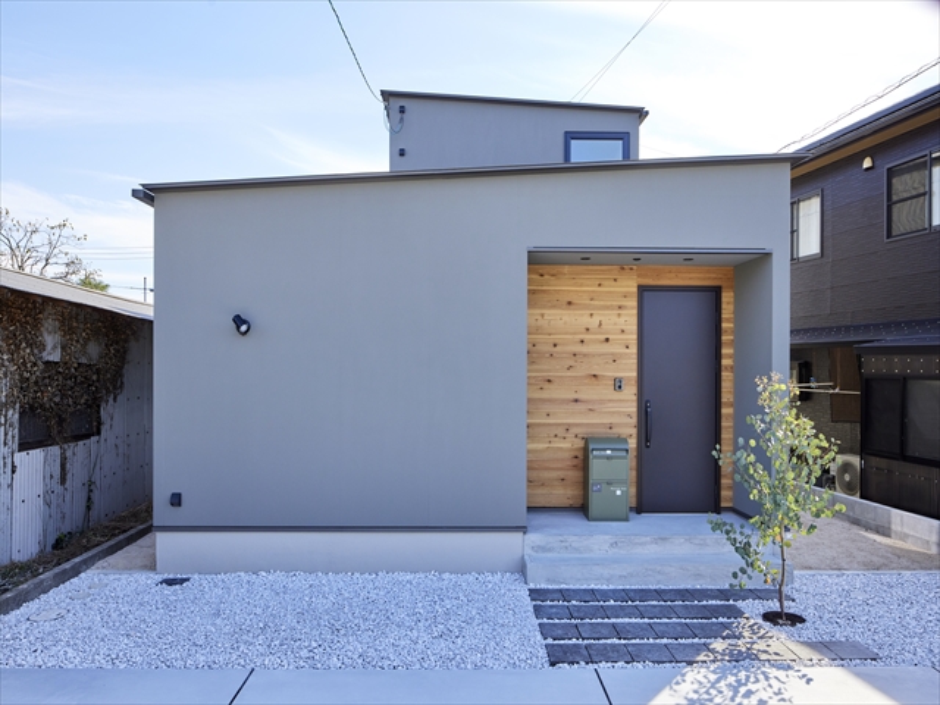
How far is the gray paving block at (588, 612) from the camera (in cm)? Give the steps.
Opposite edges: (570, 612), (605, 612)
Actual size: about 25.1 cm
Apparent size = 605 - 570 = 35 px
Focal length: about 600 px
Distance from the camera = focal length * actual size / apparent size = 600 * 25.1 / 35 = 430.3 cm
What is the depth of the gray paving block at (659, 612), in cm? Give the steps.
Opposite edges: (639, 611), (675, 612)
Actual size: about 26.3 cm
Apparent size = sqrt((675 - 639)^2 + (612 - 611)^2) = 36 px
Distance from the camera = focal length * actual size / apparent size = 600 * 26.3 / 36 = 438.3 cm
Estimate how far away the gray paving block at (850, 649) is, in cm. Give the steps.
Opposite edges: (822, 643), (878, 656)
Actual size: about 36.2 cm
Apparent size = sqrt((878 - 822)^2 + (656 - 643)^2) = 57 px
Distance from the camera = focal length * actual size / apparent size = 600 * 36.2 / 57 = 381.1 cm
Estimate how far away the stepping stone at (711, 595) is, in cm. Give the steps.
Opposite edges: (689, 592), (727, 590)
Actual size: about 29.7 cm
Apparent size = sqrt((727 - 689)^2 + (592 - 590)^2) = 38 px
Distance from the camera = focal length * actual size / apparent size = 600 * 29.7 / 38 = 468.9 cm
